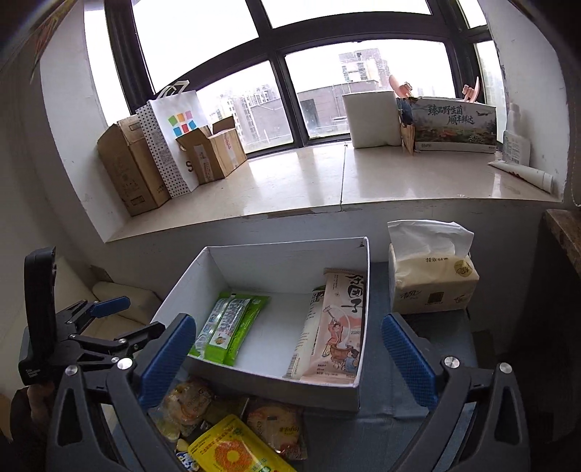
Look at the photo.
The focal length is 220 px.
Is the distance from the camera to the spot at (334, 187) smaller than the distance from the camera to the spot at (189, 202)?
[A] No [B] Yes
B
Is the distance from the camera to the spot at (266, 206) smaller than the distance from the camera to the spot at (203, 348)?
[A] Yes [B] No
B
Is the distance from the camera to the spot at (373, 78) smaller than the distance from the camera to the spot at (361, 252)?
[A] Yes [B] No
B
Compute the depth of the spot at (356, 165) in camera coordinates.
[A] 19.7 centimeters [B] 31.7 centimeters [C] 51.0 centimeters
C
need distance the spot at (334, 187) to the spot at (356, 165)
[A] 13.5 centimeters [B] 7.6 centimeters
A
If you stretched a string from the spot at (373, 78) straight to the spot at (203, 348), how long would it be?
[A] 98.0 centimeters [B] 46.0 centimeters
A
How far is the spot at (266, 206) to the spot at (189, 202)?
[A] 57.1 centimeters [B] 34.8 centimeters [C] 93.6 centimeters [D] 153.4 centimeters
B
